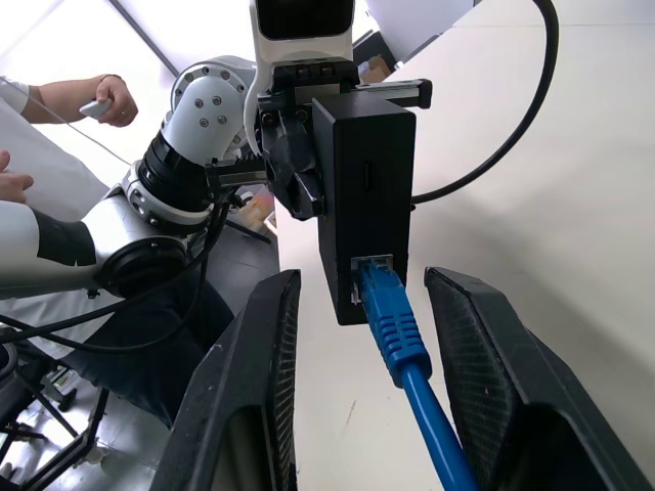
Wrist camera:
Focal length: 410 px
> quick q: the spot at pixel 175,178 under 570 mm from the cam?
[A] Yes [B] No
A
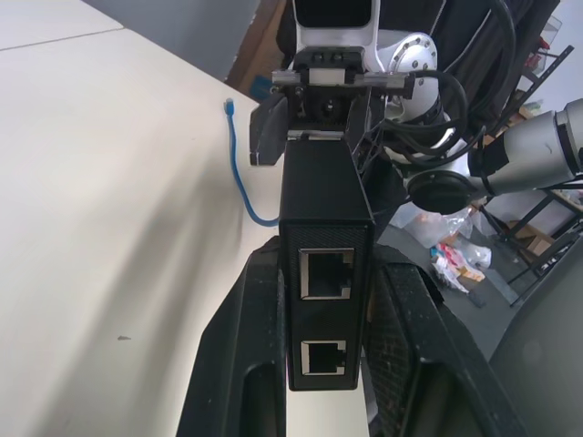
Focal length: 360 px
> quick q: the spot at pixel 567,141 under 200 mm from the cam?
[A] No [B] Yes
A
